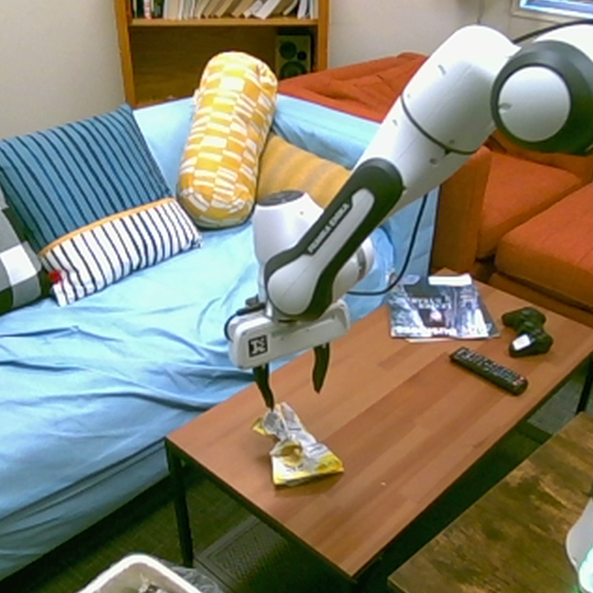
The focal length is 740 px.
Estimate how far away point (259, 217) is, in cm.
103.4
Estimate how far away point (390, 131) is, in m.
0.85
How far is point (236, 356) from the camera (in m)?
1.11
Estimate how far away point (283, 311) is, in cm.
96.7
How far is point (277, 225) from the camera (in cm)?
102.5
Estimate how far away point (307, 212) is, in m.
1.02
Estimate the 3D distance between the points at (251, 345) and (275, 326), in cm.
4.6
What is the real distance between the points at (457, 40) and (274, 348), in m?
0.53
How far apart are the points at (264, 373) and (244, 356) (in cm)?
5.8
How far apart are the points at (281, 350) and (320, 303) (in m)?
0.22
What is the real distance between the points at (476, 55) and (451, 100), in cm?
4.9
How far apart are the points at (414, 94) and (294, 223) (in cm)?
27.2
